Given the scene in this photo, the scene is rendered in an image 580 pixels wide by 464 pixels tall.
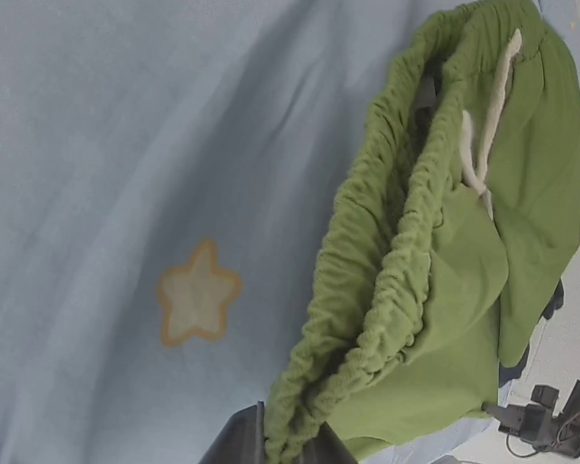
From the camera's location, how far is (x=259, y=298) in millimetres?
124

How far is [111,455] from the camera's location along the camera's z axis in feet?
0.29

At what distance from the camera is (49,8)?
61 mm

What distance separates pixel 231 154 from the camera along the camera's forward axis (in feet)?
0.35

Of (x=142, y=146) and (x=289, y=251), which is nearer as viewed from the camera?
(x=142, y=146)

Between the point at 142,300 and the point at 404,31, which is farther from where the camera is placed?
the point at 404,31

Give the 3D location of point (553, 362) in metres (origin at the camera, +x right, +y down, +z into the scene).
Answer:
(0.787, 0.375, 0.735)

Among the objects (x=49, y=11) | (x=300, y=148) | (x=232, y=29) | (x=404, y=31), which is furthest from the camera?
(x=404, y=31)

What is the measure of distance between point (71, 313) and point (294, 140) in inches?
3.88

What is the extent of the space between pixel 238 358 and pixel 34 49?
0.12m

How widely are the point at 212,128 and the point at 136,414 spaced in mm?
102

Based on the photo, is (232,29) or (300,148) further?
(300,148)

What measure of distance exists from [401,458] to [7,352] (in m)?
0.35

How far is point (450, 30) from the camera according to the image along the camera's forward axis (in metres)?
0.14

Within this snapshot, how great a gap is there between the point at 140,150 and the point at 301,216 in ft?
0.23

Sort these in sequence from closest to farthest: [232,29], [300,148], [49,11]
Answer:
[49,11], [232,29], [300,148]

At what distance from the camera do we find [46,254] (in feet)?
0.23

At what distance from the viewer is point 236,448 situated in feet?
0.21

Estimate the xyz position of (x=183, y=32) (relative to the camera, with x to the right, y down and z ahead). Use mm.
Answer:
(-33, -63, 87)

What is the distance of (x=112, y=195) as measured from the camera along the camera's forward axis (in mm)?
82

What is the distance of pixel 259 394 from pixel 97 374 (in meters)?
0.07

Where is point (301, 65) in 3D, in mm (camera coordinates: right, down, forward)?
(5, -67, 120)

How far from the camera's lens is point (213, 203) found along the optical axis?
0.343 ft
